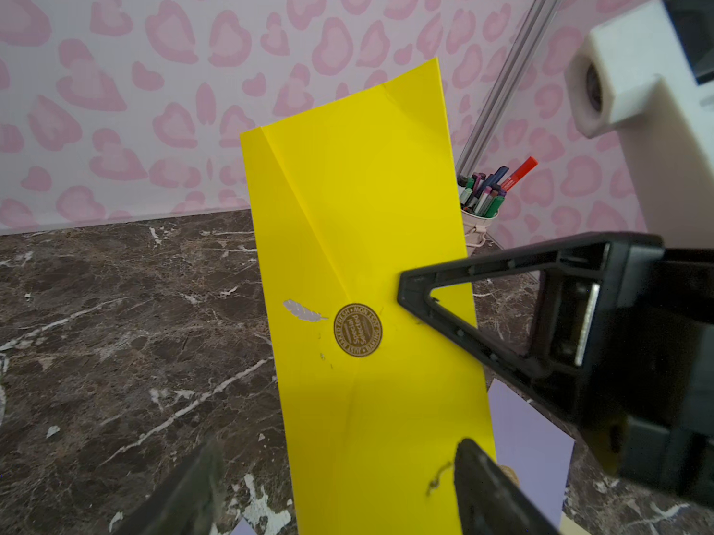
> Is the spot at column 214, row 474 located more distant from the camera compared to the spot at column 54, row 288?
No
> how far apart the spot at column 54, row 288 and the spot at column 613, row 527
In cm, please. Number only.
68.7
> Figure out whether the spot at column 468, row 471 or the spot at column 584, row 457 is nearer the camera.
spot at column 468, row 471
